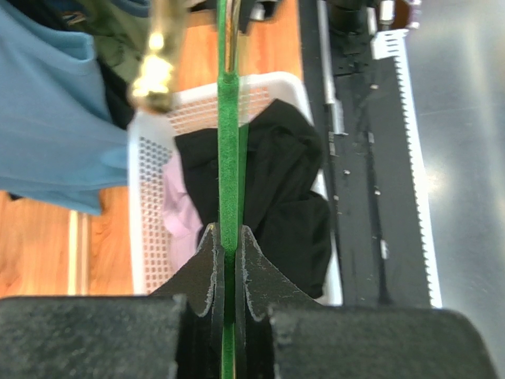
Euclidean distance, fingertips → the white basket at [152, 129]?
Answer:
435 mm
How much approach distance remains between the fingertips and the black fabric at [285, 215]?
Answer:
156 mm
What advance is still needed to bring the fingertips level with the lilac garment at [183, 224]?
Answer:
201 mm
